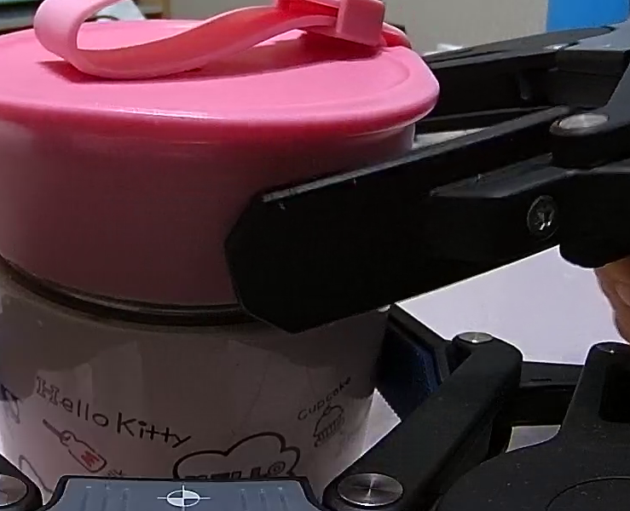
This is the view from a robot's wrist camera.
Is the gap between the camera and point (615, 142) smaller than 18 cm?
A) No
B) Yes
B)
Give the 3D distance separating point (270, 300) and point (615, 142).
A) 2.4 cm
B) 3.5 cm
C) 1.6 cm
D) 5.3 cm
D)
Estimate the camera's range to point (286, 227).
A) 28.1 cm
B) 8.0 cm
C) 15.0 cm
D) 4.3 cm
B)
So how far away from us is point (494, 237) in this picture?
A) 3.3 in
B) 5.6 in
A)
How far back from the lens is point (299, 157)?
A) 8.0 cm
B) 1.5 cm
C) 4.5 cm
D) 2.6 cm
A)
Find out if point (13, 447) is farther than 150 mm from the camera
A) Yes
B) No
B)
